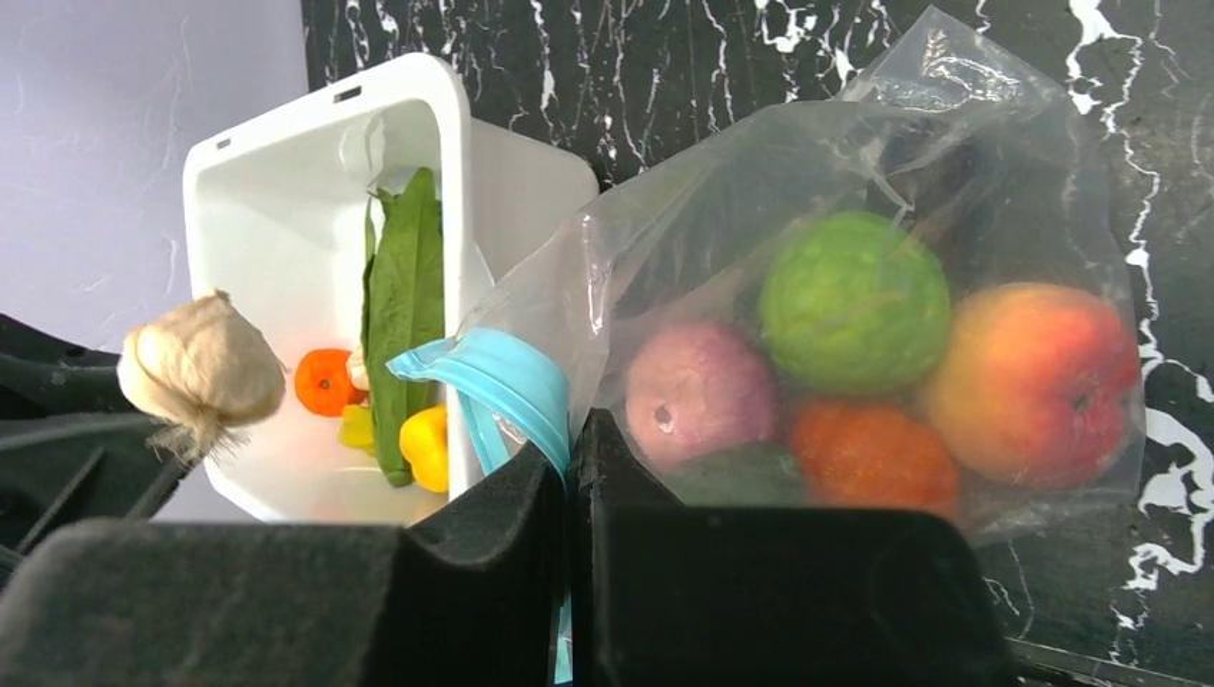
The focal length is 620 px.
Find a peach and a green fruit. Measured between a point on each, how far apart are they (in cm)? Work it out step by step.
Peach: at (1025, 390), depth ≈ 25.0 cm
Green fruit: at (853, 301), depth ≈ 24.9 cm
Offset across the image ≈ 7.9 cm
Depth offset = 25.0 - 24.9 = 0.1 cm
Straight-line distance = √(offset across the image² + depth offset²) = √(7.9² + 0.1²) = 7.9 cm
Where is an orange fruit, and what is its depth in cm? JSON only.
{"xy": [873, 458], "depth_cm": 25.1}
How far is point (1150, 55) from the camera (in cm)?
24.5
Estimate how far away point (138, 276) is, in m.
0.610
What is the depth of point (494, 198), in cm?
34.0
